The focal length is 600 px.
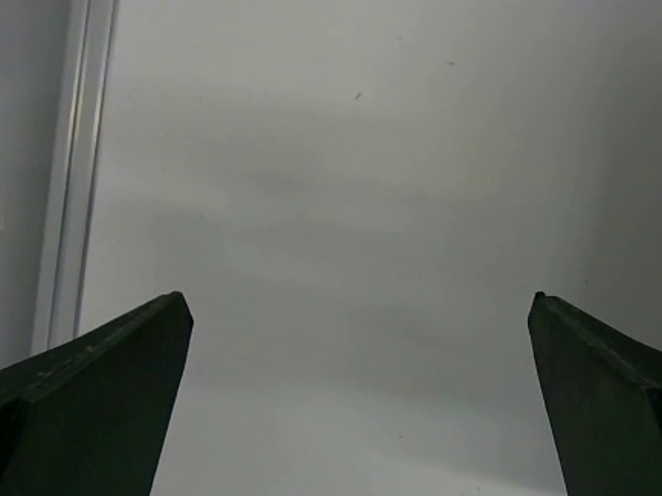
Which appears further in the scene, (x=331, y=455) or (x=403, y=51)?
(x=331, y=455)

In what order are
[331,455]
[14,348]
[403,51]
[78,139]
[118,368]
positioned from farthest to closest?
[14,348] → [78,139] → [331,455] → [403,51] → [118,368]

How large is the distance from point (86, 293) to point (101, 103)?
0.303 feet

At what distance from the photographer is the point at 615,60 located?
22.3 centimetres

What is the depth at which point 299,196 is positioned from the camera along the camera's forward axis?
26.6cm

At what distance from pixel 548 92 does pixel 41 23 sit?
0.272 metres

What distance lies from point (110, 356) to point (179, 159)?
0.183 meters

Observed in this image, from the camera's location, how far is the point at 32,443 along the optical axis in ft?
0.292

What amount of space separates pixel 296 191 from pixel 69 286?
130mm

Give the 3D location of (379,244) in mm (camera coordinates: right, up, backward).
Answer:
(21, 1, -257)

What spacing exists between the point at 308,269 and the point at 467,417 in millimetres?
94

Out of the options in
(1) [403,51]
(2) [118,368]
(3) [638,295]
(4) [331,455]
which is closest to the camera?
(2) [118,368]

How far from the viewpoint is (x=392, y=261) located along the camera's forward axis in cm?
25.6

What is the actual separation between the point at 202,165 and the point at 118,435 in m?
0.180

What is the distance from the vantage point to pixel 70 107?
30.3 centimetres

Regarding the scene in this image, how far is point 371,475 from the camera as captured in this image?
26.6cm

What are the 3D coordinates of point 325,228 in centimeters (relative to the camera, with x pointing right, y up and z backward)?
(-0.2, 0.9, -26.4)

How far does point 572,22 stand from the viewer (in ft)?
0.744

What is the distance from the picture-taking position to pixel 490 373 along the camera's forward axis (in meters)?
0.247

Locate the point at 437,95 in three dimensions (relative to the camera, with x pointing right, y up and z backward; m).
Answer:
(0.044, 0.064, -0.245)

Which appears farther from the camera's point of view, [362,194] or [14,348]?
[14,348]

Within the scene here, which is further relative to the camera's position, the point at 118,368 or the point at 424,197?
the point at 424,197

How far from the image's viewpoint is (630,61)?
22.1 centimetres
